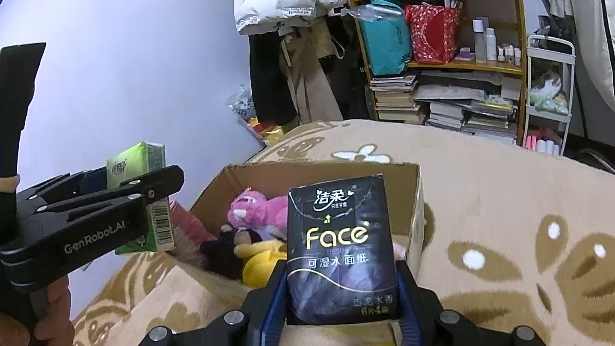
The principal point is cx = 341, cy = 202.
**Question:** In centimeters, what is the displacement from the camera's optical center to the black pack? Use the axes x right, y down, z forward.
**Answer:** (-0.1, 2.1, 10.9)

